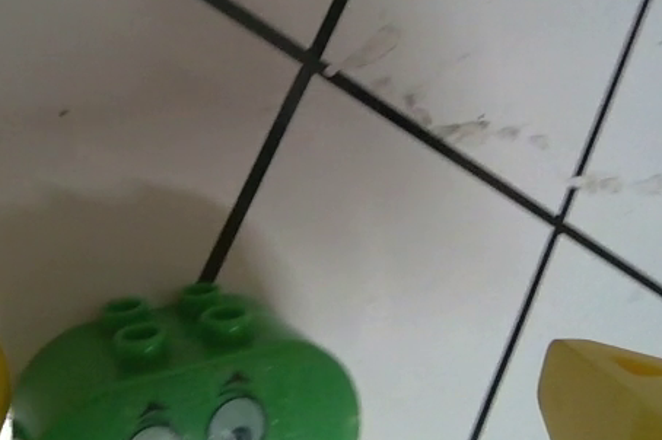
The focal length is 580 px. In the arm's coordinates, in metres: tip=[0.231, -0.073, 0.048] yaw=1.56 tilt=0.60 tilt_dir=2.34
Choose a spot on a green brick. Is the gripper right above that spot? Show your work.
Green brick: at (188, 407)
Where the gripper would land: (256, 351)
Offset right in the picture ≈ -0.013 m
Offset up in the picture ≈ -0.006 m
Picture right, in the arm's axes = (cos(yaw), sin(yaw)) = (cos(1.56), sin(1.56)) = (0.011, 1.000)
Picture up, in the arm's axes = (-sin(yaw), cos(yaw)) = (-1.000, 0.011)
Move = offset right × picture right + offset up × picture up = -0.013 × (0.011, 1.000) + (-0.006) × (-1.000, 0.011) = (0.006, -0.013) m
New position = tip + move = (0.231, -0.073) + (0.006, -0.013) = (0.237, -0.086) m
Length of the move = √(0.006² + (-0.013)²) = 0.014 m
Lined up (within 0.02 m)? 0.014 < 0.02, so yes
